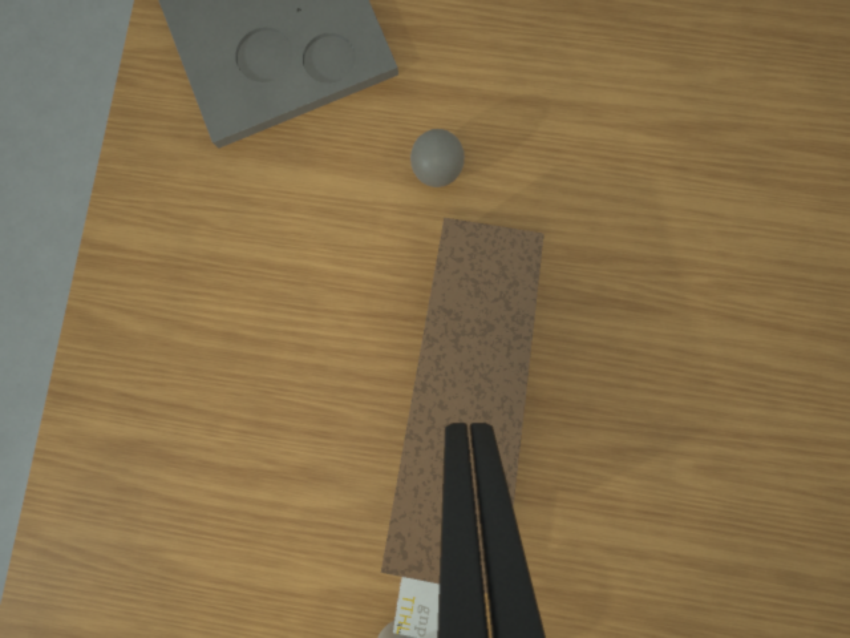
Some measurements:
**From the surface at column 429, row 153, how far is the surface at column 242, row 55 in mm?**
210

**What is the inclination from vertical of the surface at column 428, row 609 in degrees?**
90

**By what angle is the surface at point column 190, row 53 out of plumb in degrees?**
90

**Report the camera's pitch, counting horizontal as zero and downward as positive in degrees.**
85

